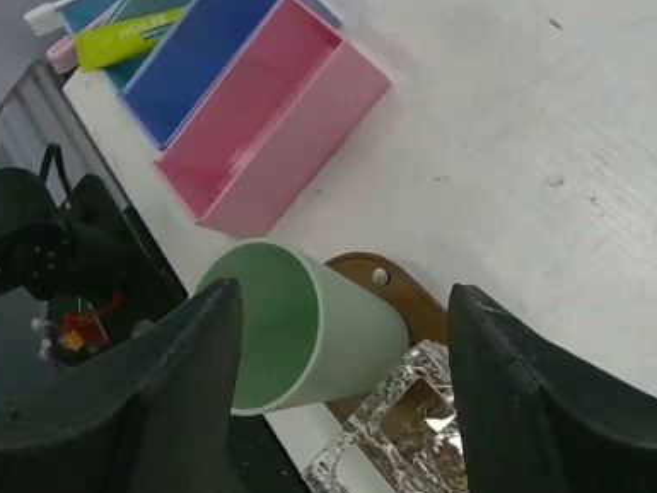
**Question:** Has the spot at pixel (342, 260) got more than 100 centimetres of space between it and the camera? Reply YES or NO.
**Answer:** NO.

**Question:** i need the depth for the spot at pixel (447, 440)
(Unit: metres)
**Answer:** Looks like 0.323 metres.

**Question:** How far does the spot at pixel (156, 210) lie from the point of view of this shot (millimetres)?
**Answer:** 612 millimetres, roughly.

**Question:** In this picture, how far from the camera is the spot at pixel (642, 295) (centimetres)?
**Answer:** That's 38.5 centimetres.

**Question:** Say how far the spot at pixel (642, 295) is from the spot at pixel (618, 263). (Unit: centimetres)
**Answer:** Around 2.3 centimetres, point to point.

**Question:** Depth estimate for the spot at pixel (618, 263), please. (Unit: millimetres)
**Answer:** Roughly 396 millimetres.

